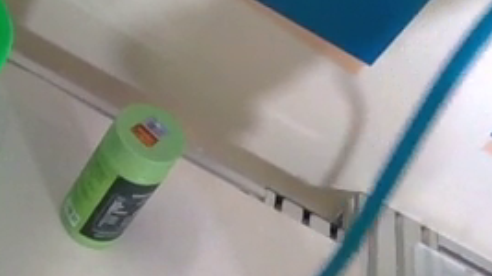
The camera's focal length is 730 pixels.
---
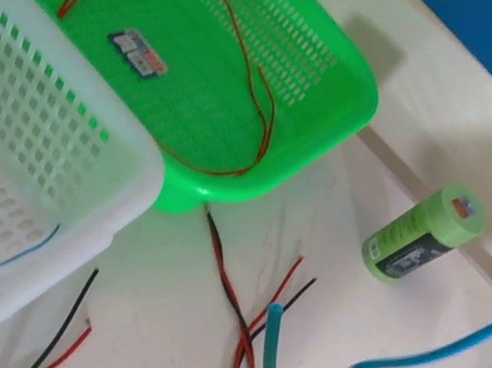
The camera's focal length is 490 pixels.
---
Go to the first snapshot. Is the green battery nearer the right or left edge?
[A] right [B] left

B

